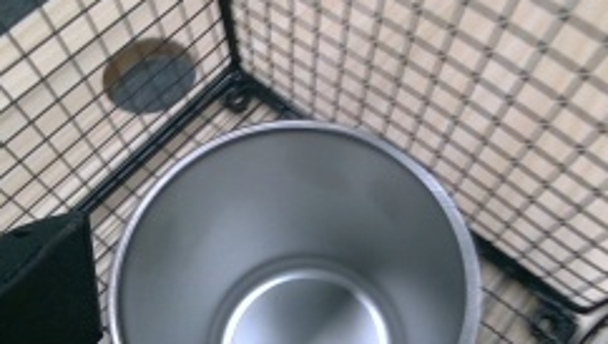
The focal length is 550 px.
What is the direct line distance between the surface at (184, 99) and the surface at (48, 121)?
I get 7.1cm.
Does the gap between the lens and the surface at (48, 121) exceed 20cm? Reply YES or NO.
YES.
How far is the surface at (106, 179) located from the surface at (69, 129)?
Just about 4.3cm.
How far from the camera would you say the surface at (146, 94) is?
Maybe 29.0cm.
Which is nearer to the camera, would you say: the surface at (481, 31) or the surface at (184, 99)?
Pretty sure it's the surface at (481, 31).
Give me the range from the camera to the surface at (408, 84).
It's about 25.2cm away.
